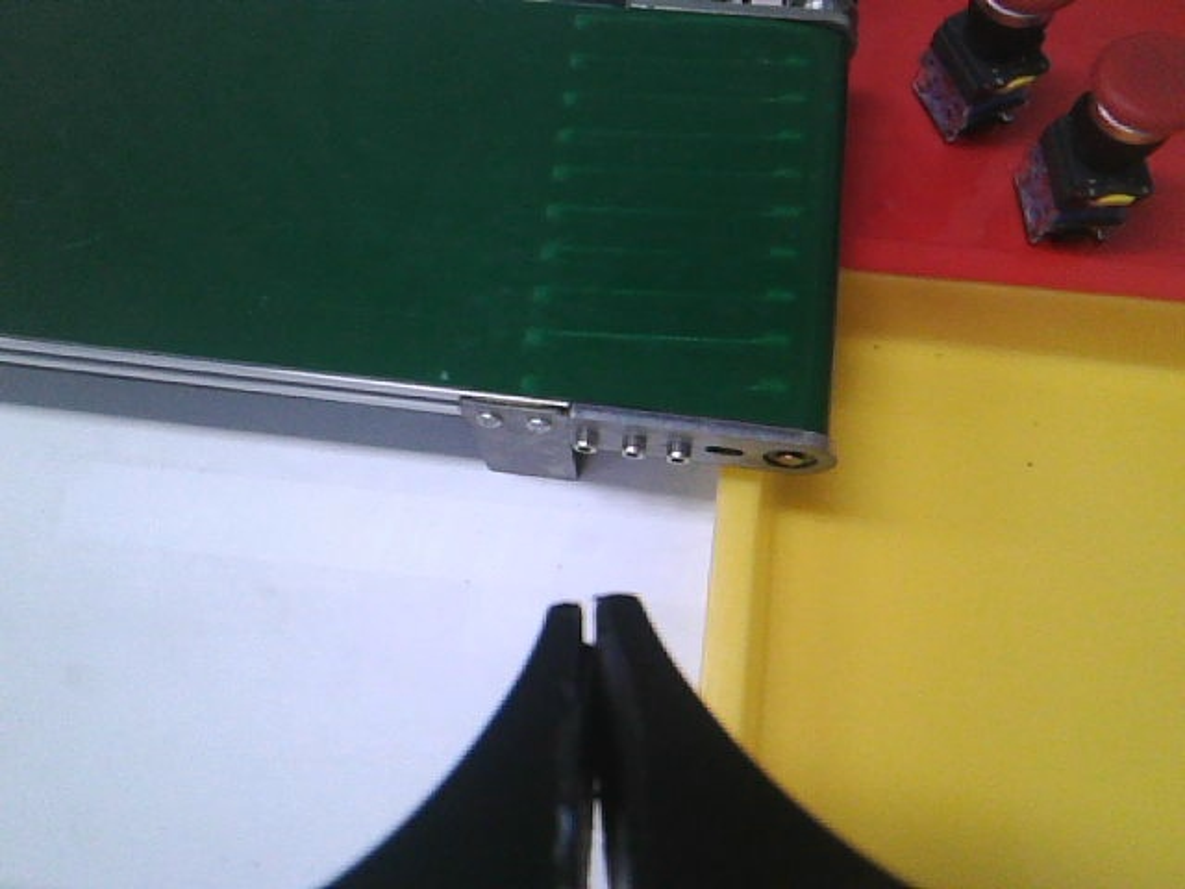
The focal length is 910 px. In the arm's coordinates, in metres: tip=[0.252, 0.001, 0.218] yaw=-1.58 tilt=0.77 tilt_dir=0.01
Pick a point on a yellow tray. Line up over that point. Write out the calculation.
Yellow tray: pixel (963, 630)
Spot straight below the gripper: (621, 763)
Offset right in the image ≈ 0.117 m
Offset up in the image ≈ 0.040 m
Image right, in the arm's axes = (cos(yaw), sin(yaw)) = (cos(-1.58), sin(-1.58)) = (-0.009, -1.000)
Image up, in the arm's axes = (-sin(yaw), cos(yaw)) = (1.000, -0.009)
Move = offset right × image right + offset up × image up = 0.117 × (-0.009, -1.000) + 0.040 × (1.000, -0.009) = (0.039, -0.117) m
Goal = tip + move = (0.252, 0.001) + (0.039, -0.117) = (0.291, -0.116) m
Distance to move = √(0.039² + (-0.117)²) = 0.123 m
Already lined up (within 0.02 m)? 0.123 ≥ 0.02, so no
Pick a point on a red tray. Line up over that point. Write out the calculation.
Red tray: pixel (926, 187)
Spot straight below the gripper: (621, 763)
Offset right in the image ≈ 0.129 m
Offset up in the image ≈ 0.215 m
Image right, in the arm's axes = (cos(yaw), sin(yaw)) = (cos(-1.58), sin(-1.58)) = (-0.009, -1.000)
Image up, in the arm's axes = (-sin(yaw), cos(yaw)) = (1.000, -0.009)
Move = offset right × image right + offset up × image up = 0.129 × (-0.009, -1.000) + 0.215 × (1.000, -0.009) = (0.214, -0.131) m
Goal = tip + move = (0.252, 0.001) + (0.214, -0.131) = (0.466, -0.130) m
Distance to move = √(0.214² + (-0.131)²) = 0.251 m
Already lined up (within 0.02 m)? 0.251 ≥ 0.02, so no
